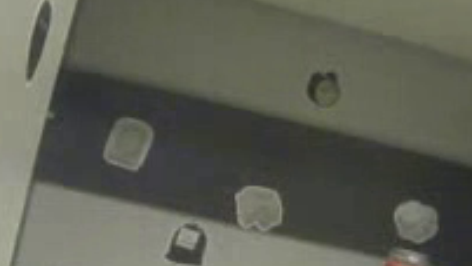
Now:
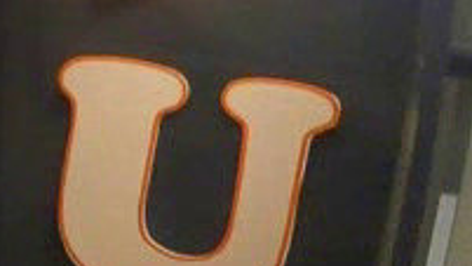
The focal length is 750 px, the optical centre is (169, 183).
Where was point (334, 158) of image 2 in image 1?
out of view
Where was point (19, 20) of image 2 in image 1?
out of view
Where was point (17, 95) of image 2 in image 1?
out of view
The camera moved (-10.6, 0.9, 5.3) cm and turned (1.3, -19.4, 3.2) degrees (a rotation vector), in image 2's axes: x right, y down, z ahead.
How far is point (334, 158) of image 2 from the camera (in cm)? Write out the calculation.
In image 1: out of view, so can't triangulate
Depth by eye ≈ 78.6 cm
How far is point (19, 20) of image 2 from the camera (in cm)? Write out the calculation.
In image 1: out of view, so can't triangulate
Depth by eye ≈ 86.2 cm
